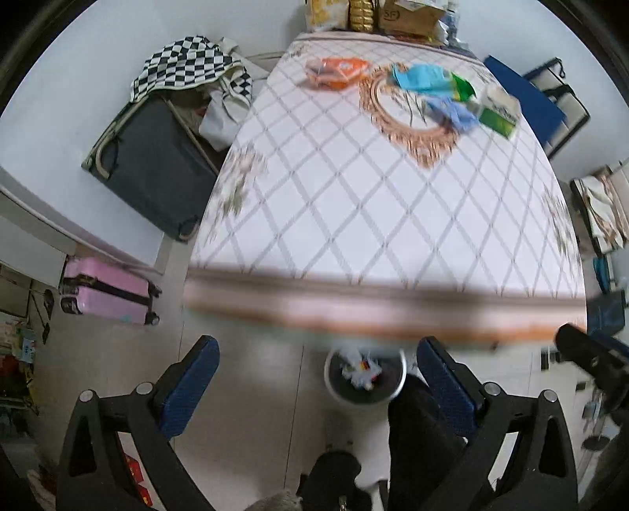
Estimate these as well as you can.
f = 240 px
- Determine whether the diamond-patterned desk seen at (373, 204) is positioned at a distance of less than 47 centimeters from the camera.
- yes
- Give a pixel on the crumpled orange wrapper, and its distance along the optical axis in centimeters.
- (338, 70), 37 centimeters
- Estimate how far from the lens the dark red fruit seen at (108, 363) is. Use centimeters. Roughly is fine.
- not in the image
